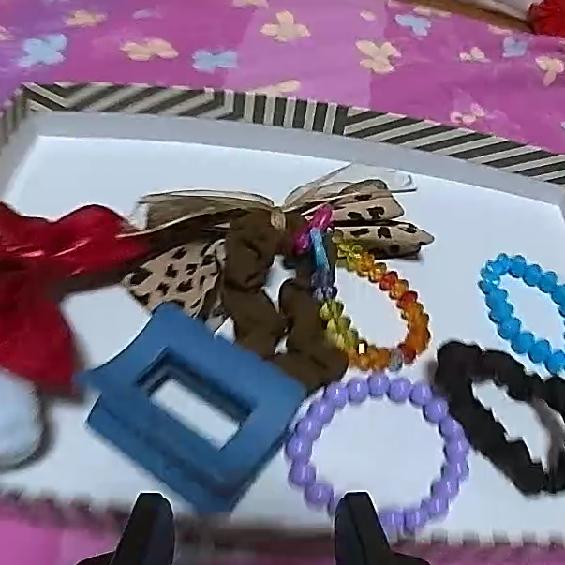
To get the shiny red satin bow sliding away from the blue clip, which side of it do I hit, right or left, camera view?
Right.
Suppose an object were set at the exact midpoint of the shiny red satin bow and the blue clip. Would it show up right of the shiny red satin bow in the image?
Yes.
